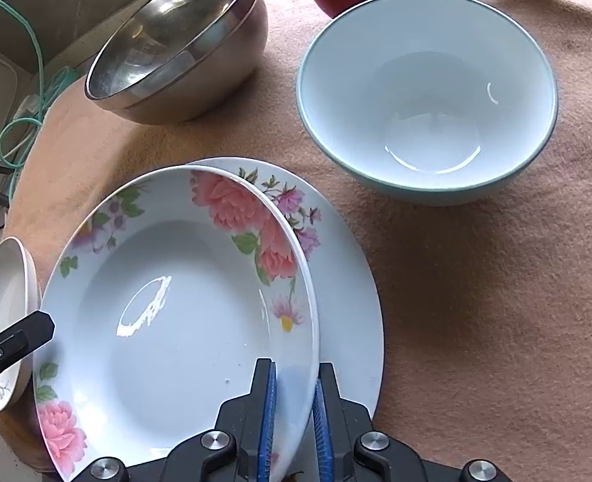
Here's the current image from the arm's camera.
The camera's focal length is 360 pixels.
Q: what is distance between the surface at [263, 336] and the surface at [273, 70]
1) 19cm
2) 9cm
A: 1) 19cm
Q: Along the viewing direction, how far away is the surface at [337, 201]?
1) 13cm
2) 18cm
A: 2) 18cm
Q: Does the surface at [273, 70] fall at a range of less than 10cm from the camera?
1) No
2) Yes
A: 1) No
Q: Quick one: depth of the surface at [56, 218]?
1) 89cm
2) 154cm
3) 30cm
4) 51cm
A: 3) 30cm
Q: Determine whether the surface at [212, 110] is positioned at a distance of less than 45cm from the camera.
1) No
2) Yes
A: 2) Yes
